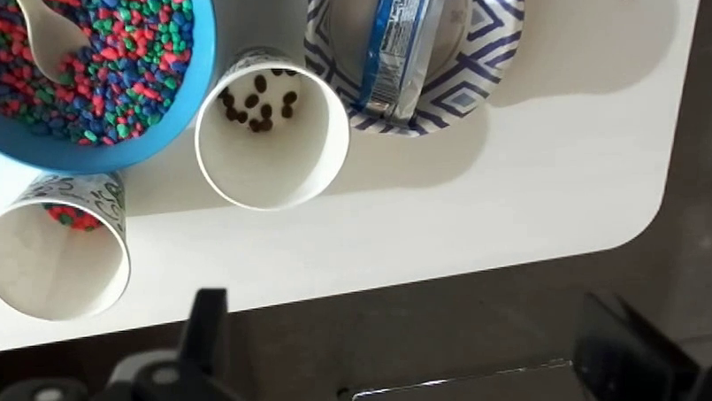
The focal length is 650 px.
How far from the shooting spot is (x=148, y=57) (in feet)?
1.325

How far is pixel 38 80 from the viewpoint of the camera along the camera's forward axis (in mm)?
402

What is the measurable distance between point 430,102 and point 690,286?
1465 millimetres

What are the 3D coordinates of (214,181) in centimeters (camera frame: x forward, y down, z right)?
(37.2, -1.1, -8.2)

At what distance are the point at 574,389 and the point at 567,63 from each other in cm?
141.1

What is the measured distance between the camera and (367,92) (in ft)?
1.478

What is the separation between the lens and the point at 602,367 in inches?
6.05

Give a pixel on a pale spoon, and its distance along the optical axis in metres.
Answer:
(49,37), 0.392 metres

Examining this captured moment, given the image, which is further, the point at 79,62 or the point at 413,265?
the point at 413,265

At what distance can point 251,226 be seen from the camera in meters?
0.516

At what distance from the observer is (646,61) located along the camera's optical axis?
52.8cm

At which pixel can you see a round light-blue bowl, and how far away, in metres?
[51, 154], 0.400 metres

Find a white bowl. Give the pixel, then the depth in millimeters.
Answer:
(494,11), 461 millimeters

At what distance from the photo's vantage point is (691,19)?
521 millimetres

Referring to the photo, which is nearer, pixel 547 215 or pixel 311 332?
pixel 547 215

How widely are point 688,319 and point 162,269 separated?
1.606 metres

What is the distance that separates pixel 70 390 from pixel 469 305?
1541mm

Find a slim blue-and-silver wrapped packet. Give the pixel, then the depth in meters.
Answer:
(404, 29), 0.444 meters

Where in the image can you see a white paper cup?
(42, 268)

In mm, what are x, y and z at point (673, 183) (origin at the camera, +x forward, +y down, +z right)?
(1556, -33, 701)

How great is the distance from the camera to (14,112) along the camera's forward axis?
400 millimetres

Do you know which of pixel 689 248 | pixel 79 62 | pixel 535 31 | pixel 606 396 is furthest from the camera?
pixel 689 248
